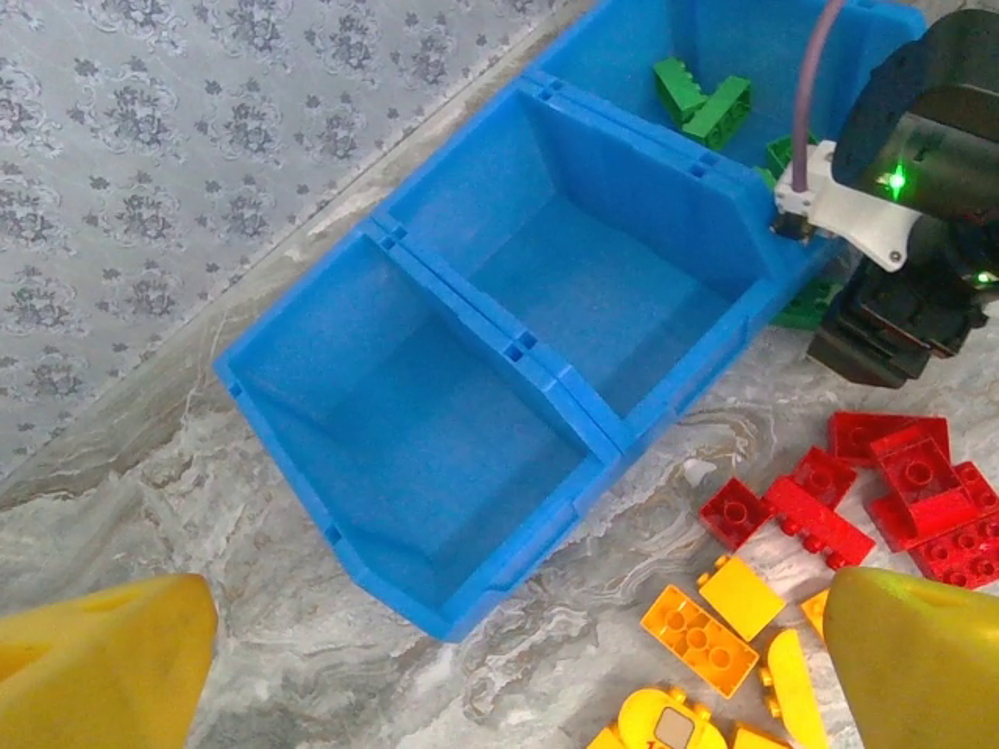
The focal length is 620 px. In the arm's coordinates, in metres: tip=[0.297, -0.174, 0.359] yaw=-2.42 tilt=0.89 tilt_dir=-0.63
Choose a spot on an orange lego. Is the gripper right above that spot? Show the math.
Orange lego: pixel (678, 623)
Spot straight below the gripper: (650, 636)
Gap right in the picture ~ 0.017 m
Gap up in the picture ~ 0.007 m
Picture right, in the arm's axes = (cos(yaw), sin(yaw)) = (cos(-2.42), sin(-2.42)) = (-0.751, -0.661)
Picture up, in the arm's axes = (-sin(yaw), cos(yaw)) = (0.661, -0.751)
Move = gap right * picture right + gap up * picture up = 0.017 * (-0.751, -0.661) + 0.007 * (0.661, -0.751) = (-0.008, -0.016) m
New position = tip + move = (0.297, -0.174) + (-0.008, -0.016) = (0.289, -0.190) m
Distance to move = sqrt((-0.008)**2 + (-0.016)**2) = 0.018 m
Lined up (within 0.02 m)? 0.018 < 0.02, so yes
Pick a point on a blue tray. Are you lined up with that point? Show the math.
Blue tray: pixel (587, 342)
Spot straight below the gripper: (650, 636)
Gap right in the picture ~ -0.029 m
Gap up in the picture ~ 0.208 m
Picture right, in the arm's axes = (cos(yaw), sin(yaw)) = (cos(-2.42), sin(-2.42)) = (-0.751, -0.661)
Picture up, in the arm's axes = (-sin(yaw), cos(yaw)) = (0.661, -0.751)
Move = gap right * picture right + gap up * picture up = -0.029 * (-0.751, -0.661) + 0.208 * (0.661, -0.751) = (0.159, -0.137) m
New position = tip + move = (0.297, -0.174) + (0.159, -0.137) = (0.456, -0.311) m
Distance to move = sqrt(0.159**2 + (-0.137)**2) = 0.210 m
Lined up (within 0.02 m)? 0.210 >= 0.02, so no
